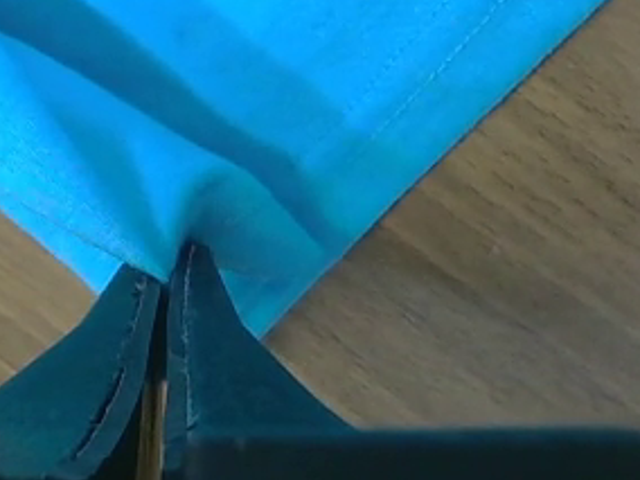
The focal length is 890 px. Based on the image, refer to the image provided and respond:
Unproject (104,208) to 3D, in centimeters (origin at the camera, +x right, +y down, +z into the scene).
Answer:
(-3.7, -0.5, 15.1)

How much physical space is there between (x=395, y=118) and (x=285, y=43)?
0.073 ft

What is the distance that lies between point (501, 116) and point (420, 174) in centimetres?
1.7

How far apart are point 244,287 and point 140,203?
2.9cm

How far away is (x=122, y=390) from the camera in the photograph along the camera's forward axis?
0.088 m

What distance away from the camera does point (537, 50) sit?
0.138m

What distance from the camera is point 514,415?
6.77 inches

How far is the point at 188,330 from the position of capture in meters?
0.105

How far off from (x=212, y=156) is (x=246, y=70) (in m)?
0.017

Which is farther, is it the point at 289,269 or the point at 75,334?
the point at 289,269

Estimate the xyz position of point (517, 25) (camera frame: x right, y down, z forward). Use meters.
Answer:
(0.030, -0.033, 0.137)

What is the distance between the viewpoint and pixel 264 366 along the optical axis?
9.5 centimetres

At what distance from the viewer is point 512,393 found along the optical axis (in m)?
0.170

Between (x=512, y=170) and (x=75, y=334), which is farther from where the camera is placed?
(x=512, y=170)

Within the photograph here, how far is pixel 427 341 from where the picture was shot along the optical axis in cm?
17.0

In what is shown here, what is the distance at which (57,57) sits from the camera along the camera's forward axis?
16.4cm

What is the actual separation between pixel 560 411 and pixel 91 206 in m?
0.091

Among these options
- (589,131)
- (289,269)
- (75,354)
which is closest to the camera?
(75,354)

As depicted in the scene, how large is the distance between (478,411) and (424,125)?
0.188ft

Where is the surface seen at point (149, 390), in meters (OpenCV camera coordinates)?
(-0.018, 0.016, 0.093)

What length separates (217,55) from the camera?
6.08 inches

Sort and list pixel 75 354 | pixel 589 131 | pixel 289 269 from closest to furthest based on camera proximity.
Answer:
pixel 75 354 → pixel 589 131 → pixel 289 269
